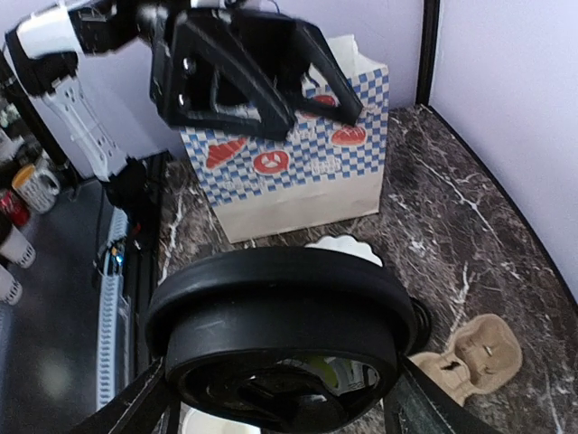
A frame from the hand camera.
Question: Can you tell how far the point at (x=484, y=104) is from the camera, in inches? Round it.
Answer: About 22in.

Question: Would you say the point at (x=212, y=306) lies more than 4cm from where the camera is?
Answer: yes

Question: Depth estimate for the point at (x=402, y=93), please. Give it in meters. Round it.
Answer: 0.78m, roughly.

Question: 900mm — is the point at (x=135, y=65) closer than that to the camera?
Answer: yes

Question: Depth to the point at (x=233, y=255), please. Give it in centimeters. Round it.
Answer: Somewhere near 7cm.

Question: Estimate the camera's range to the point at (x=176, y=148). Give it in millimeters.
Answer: Close to 791mm.

